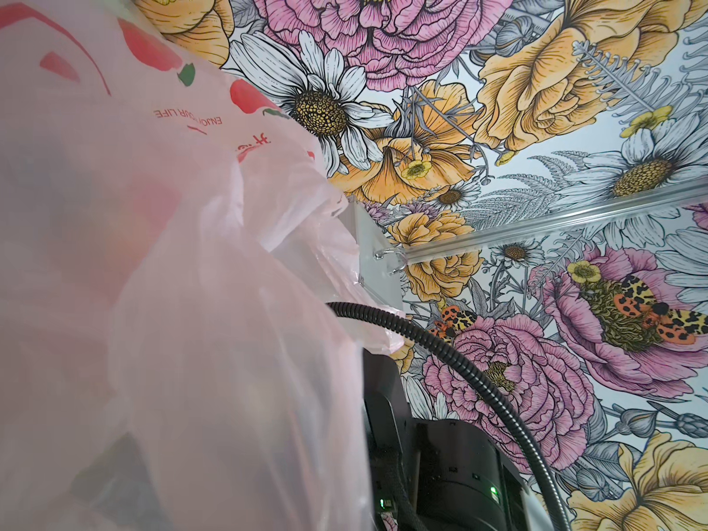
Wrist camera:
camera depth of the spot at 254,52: 43.9 cm.
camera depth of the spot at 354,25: 42.3 cm.
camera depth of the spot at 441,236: 94.8 cm.
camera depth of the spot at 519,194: 79.0 cm.
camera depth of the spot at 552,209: 85.3 cm.
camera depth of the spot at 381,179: 71.1 cm.
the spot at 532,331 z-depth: 82.1 cm.
